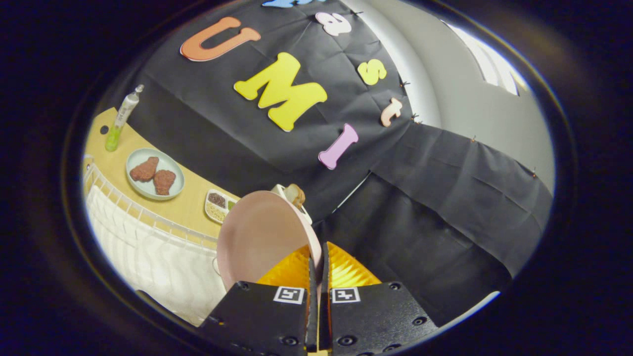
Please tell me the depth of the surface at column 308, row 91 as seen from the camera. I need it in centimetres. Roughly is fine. 58
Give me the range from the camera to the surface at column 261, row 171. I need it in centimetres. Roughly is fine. 68
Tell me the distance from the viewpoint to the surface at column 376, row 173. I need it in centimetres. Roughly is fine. 105
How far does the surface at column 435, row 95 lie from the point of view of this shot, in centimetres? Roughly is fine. 125
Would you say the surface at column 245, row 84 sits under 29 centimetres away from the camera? Nope.
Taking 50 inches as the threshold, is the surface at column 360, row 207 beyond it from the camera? Nope.
